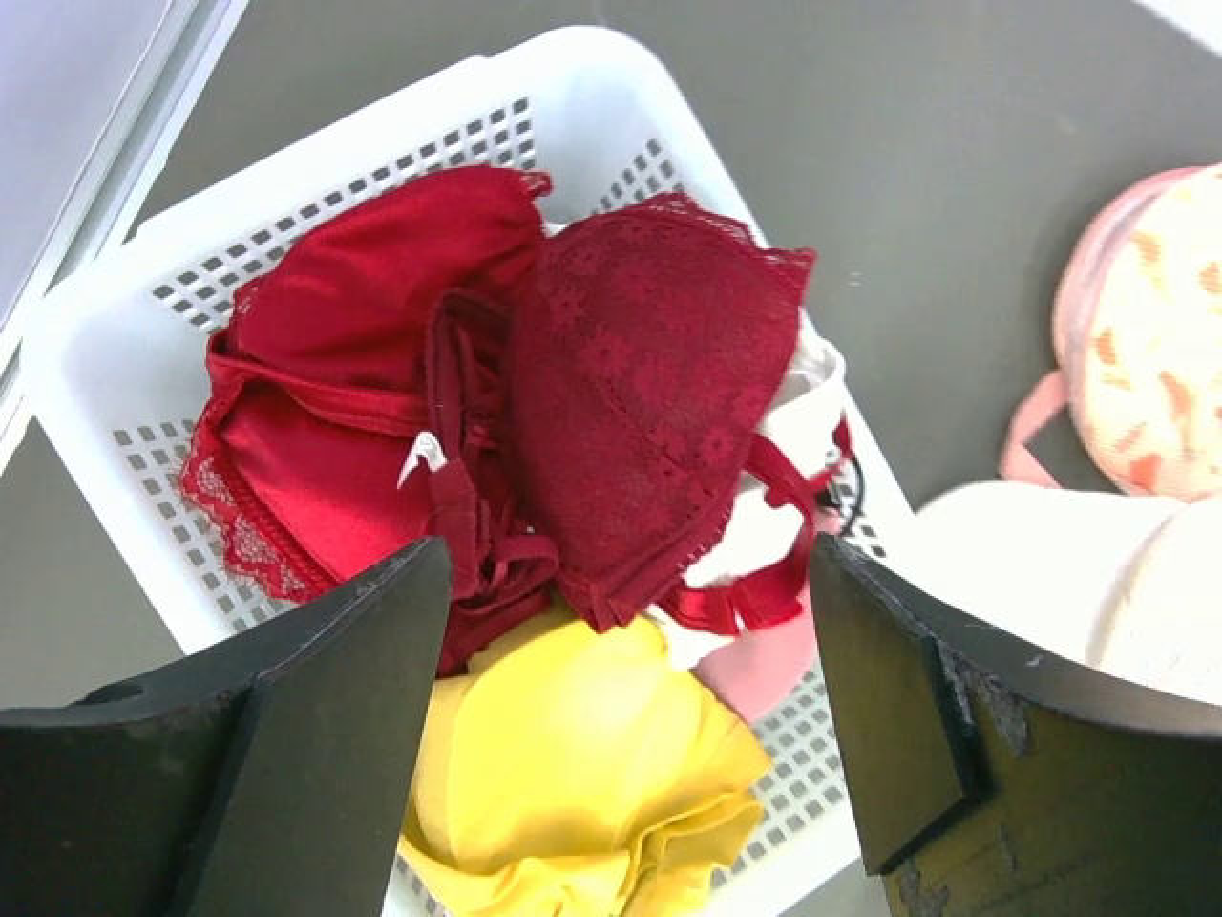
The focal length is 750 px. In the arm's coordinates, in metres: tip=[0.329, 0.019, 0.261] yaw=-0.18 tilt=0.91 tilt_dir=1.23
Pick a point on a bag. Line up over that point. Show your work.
Bag: pixel (1138, 295)
Going straight down, the gripper lands at: (566, 521)
Error right in the picture ~ 0.329 m
Error up in the picture ~ 0.116 m
Picture right, in the arm's axes = (cos(yaw), sin(yaw)) = (cos(-0.18), sin(-0.18)) = (0.984, -0.179)
Picture up, in the arm's axes = (-sin(yaw), cos(yaw)) = (0.179, 0.984)
Move = error right * picture right + error up * picture up = 0.329 * (0.984, -0.179) + 0.116 * (0.179, 0.984) = (0.345, 0.055) m
Goal = tip + move = (0.329, 0.019) + (0.345, 0.055) = (0.674, 0.074) m
Length of the move = sqrt(0.345**2 + 0.055**2) = 0.349 m
Lined up before the move (within 0.02 m)? 0.349 >= 0.02, so no
